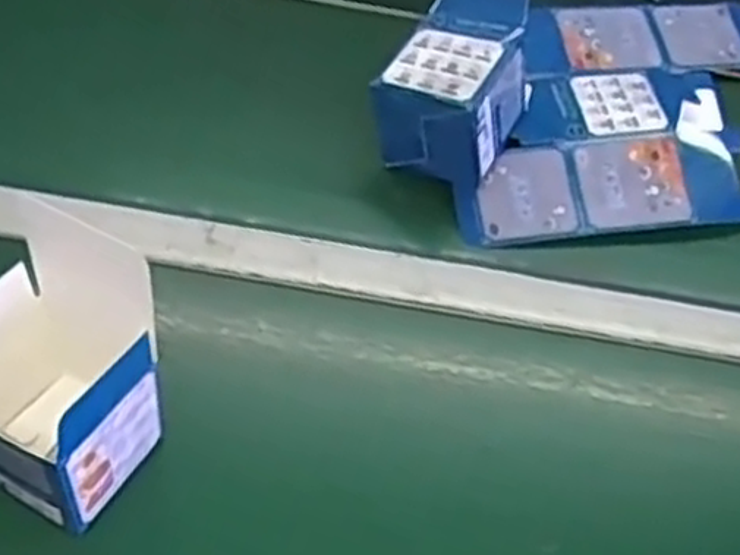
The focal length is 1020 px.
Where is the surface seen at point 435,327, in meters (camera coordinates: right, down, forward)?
(0.047, 0.035, 0.719)

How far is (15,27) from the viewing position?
85.3 centimetres

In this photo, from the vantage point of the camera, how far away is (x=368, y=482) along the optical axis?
64.6cm

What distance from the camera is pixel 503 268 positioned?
0.751m

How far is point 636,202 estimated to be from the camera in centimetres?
75.8

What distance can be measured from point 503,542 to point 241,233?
27.8 cm

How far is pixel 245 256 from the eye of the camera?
2.353 ft

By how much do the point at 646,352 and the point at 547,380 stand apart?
7.7 cm

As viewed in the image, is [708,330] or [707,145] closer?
[708,330]

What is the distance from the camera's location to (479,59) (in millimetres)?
717

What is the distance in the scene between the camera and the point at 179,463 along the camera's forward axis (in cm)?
65.3

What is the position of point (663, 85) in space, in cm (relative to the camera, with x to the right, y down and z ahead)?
(23.6, -15.5, 82.0)

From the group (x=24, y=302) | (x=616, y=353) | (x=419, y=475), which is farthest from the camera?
(x=616, y=353)

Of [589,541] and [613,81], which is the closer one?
[589,541]

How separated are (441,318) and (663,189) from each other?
0.650ft

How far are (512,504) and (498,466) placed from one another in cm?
2.5

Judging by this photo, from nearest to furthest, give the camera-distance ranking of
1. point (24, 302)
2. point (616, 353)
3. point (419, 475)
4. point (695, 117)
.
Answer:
point (24, 302)
point (419, 475)
point (616, 353)
point (695, 117)

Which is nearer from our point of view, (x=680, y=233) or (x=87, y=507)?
(x=87, y=507)

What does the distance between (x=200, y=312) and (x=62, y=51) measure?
1.003 feet

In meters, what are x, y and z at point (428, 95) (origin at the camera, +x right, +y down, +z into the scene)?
(0.041, -0.126, 0.714)

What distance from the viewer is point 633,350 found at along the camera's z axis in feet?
2.336

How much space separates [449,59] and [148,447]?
0.335 meters

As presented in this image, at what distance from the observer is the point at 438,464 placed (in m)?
0.641
